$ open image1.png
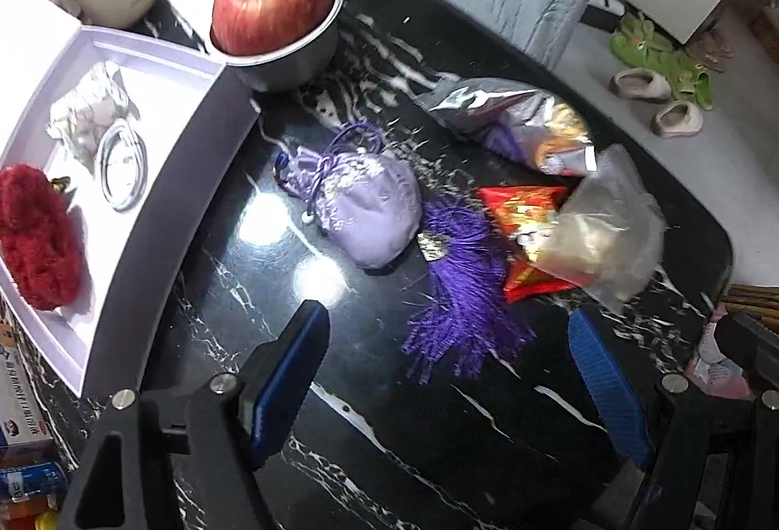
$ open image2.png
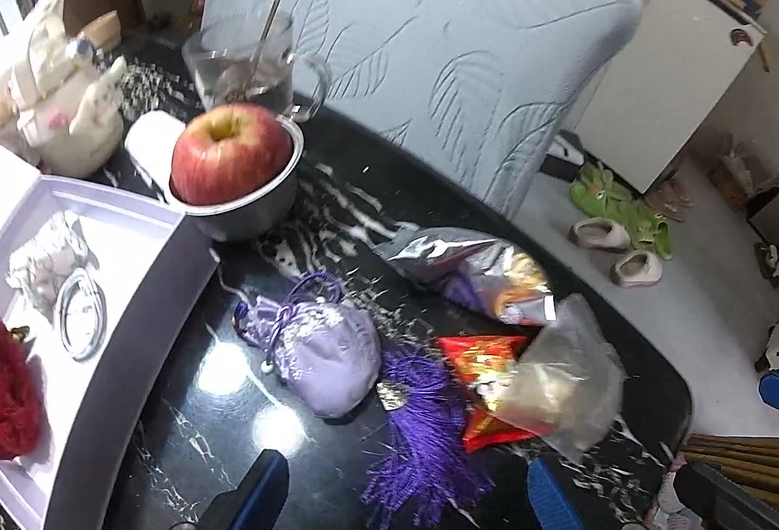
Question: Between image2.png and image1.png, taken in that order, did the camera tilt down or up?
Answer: down

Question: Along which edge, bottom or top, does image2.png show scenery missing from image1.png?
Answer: top

